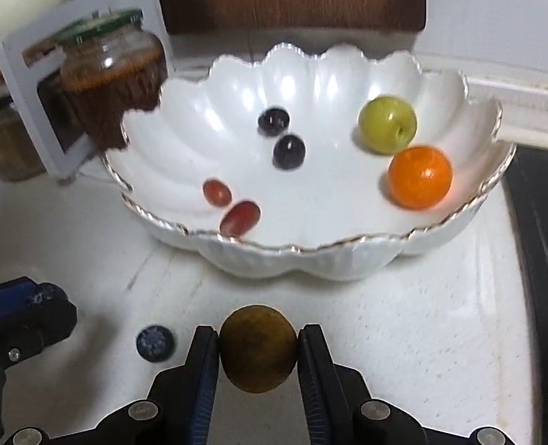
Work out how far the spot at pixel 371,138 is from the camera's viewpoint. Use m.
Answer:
Close to 0.303 metres.
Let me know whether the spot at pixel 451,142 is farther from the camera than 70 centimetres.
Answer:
No
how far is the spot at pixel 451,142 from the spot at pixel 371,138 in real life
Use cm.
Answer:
My estimate is 6.5 centimetres.
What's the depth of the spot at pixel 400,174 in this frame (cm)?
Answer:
About 25.1 centimetres from the camera.
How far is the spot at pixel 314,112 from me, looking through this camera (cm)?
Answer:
I'd say 36.9 centimetres.
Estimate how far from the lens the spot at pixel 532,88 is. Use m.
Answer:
Estimated at 0.324 metres.
